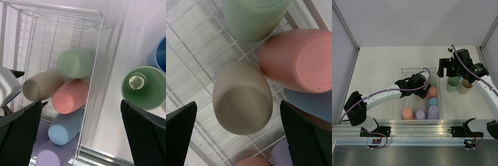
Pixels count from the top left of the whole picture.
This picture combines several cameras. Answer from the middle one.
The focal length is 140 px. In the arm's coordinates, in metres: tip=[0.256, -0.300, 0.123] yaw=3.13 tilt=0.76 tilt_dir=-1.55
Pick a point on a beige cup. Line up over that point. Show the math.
Beige cup: at (242, 98)
Where the gripper would land: (237, 103)
Error right in the picture ~ 0.006 m
Error up in the picture ~ 0.011 m
Picture right, in the arm's axes = (cos(yaw), sin(yaw)) = (cos(3.13), sin(3.13)) = (-1.000, 0.012)
Picture up, in the arm's axes = (-sin(yaw), cos(yaw)) = (-0.012, -1.000)
Move = error right * picture right + error up * picture up = 0.006 * (-1.000, 0.012) + 0.011 * (-0.012, -1.000) = (-0.006, -0.011) m
Goal = tip + move = (0.256, -0.300) + (-0.006, -0.011) = (0.250, -0.311) m
Distance to move = sqrt((-0.006)**2 + (-0.011)**2) = 0.013 m
Lined up already (within 0.02 m)? 0.013 < 0.02, so yes
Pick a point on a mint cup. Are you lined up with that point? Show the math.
Mint cup: at (254, 17)
Where the gripper would land: (237, 103)
Error right in the picture ~ 0.016 m
Error up in the picture ~ 0.079 m
Picture right, in the arm's axes = (cos(yaw), sin(yaw)) = (cos(3.13), sin(3.13)) = (-1.000, 0.012)
Picture up, in the arm's axes = (-sin(yaw), cos(yaw)) = (-0.012, -1.000)
Move = error right * picture right + error up * picture up = 0.016 * (-1.000, 0.012) + 0.079 * (-0.012, -1.000) = (-0.017, -0.079) m
Goal = tip + move = (0.256, -0.300) + (-0.017, -0.079) = (0.239, -0.379) m
Distance to move = sqrt((-0.017)**2 + (-0.079)**2) = 0.081 m
Lined up (within 0.02 m)? 0.081 >= 0.02, so no
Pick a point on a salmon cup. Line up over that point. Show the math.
Salmon cup: at (308, 59)
Where the gripper would land: (237, 103)
Error right in the picture ~ 0.060 m
Error up in the picture ~ 0.045 m
Picture right, in the arm's axes = (cos(yaw), sin(yaw)) = (cos(3.13), sin(3.13)) = (-1.000, 0.012)
Picture up, in the arm's axes = (-sin(yaw), cos(yaw)) = (-0.012, -1.000)
Move = error right * picture right + error up * picture up = 0.060 * (-1.000, 0.012) + 0.045 * (-0.012, -1.000) = (-0.061, -0.044) m
Goal = tip + move = (0.256, -0.300) + (-0.061, -0.044) = (0.195, -0.344) m
Distance to move = sqrt((-0.061)**2 + (-0.044)**2) = 0.075 m
Lined up already (within 0.02 m)? 0.075 >= 0.02, so no
